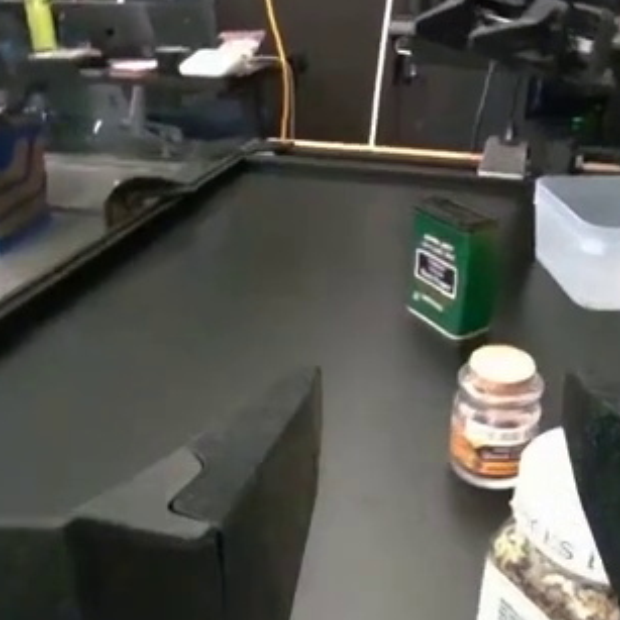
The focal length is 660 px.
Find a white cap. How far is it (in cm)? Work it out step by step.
Position in the image: (550, 518)
Opposite edges: (529, 444), (567, 570)
Apparent size = sqrt((567 - 529)^2 + (570 - 444)^2) = 132 px
Real size ≈ 3.5 cm
Depth = focal length * real size / apparent size = 660 * 3.5 / 132 = 17.5 cm
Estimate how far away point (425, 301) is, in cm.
45.7
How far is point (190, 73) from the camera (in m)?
2.11
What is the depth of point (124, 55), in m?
2.38
